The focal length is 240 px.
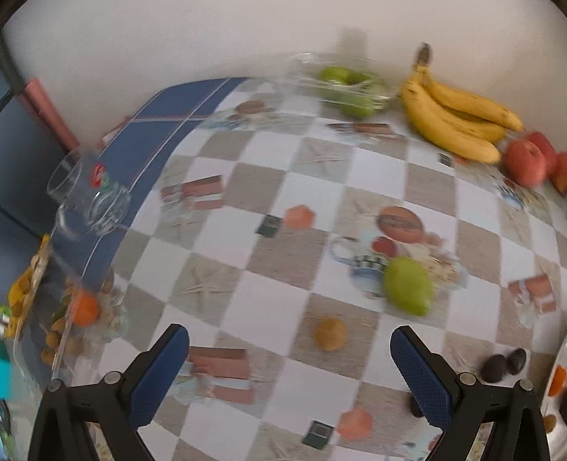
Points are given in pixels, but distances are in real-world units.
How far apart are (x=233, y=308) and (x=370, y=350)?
0.417 ft

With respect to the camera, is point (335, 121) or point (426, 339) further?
point (335, 121)

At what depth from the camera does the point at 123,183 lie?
331mm

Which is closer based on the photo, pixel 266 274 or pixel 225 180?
pixel 266 274

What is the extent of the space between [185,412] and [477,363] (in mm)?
280

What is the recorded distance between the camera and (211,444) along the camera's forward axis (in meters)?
0.147

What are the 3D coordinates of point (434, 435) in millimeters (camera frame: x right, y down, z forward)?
(132, 173, 122)

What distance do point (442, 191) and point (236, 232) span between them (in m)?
0.238

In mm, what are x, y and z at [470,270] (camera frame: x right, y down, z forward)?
(190, 36, 190)

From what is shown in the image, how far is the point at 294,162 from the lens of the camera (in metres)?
0.280

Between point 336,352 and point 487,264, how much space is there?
186 mm

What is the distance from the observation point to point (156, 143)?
36.6 centimetres

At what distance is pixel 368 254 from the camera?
217 mm

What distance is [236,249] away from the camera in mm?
239

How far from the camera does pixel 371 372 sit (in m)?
0.166

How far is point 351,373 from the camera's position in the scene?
168 millimetres

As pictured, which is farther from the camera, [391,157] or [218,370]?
[391,157]
